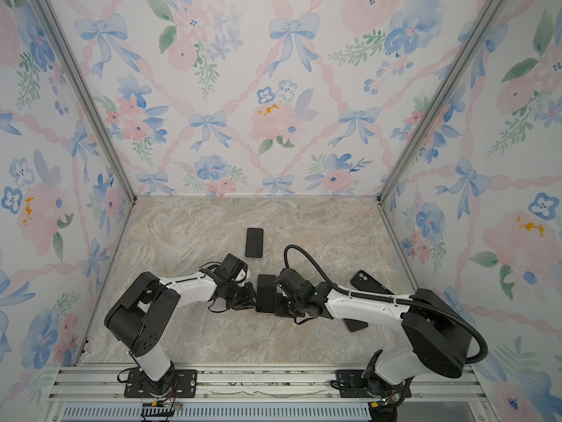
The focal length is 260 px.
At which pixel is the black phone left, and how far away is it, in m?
(254, 238), 1.077 m
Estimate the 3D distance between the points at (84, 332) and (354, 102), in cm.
123.3
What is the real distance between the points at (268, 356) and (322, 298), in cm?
31.6
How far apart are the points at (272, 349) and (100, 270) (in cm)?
70.3
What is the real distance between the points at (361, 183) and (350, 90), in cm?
44.9
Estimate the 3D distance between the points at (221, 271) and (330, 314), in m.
0.309
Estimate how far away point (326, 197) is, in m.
1.252
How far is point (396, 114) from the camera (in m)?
0.955
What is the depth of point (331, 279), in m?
0.980
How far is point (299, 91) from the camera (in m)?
0.904
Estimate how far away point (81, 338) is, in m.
0.887
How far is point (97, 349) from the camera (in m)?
0.821
